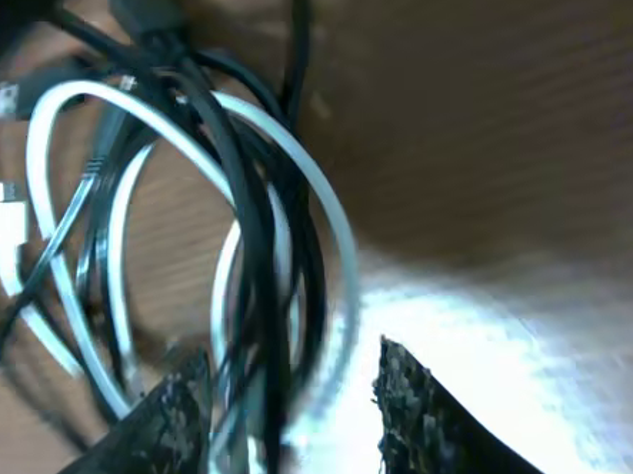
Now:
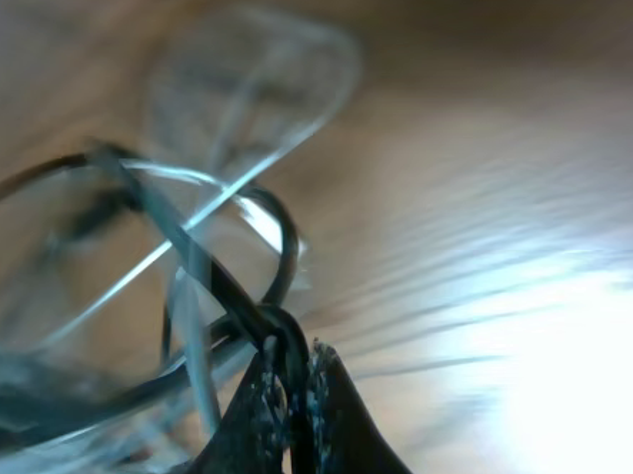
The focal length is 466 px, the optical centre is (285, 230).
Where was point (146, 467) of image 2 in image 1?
out of view
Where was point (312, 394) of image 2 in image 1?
on the gripper
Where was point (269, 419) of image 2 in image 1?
on the gripper
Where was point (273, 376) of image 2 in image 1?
on the gripper
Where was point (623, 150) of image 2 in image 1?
out of view
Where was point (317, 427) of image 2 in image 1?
on the gripper
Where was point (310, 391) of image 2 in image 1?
on the gripper
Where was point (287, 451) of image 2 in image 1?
on the gripper
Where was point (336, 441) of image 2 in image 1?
on the gripper
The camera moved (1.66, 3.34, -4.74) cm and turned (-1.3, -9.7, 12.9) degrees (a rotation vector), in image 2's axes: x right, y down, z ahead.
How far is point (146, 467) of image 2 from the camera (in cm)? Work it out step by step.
Match in image 1: out of view, so can't triangulate
Depth ≈ 28.2 cm
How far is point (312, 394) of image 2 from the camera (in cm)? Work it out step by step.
Match in image 1: it moves with the camera, so can't triangulate
Depth ≈ 7.4 cm
